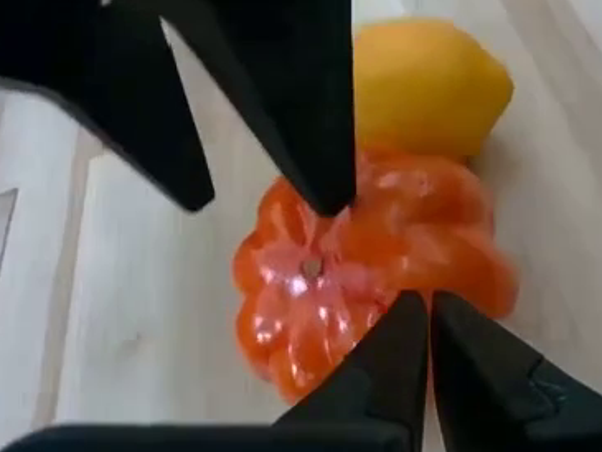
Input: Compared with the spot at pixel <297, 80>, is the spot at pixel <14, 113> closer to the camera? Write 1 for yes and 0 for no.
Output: 0
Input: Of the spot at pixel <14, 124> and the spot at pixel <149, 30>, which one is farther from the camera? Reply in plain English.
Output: The spot at pixel <14, 124> is further.
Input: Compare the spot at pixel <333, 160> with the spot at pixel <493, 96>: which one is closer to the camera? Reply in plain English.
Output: The spot at pixel <333, 160> is closest.
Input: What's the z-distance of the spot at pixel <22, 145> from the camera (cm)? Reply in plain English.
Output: Close to 32.3 cm.
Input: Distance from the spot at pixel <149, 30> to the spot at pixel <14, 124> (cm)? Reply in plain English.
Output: About 19.6 cm, straight-line.
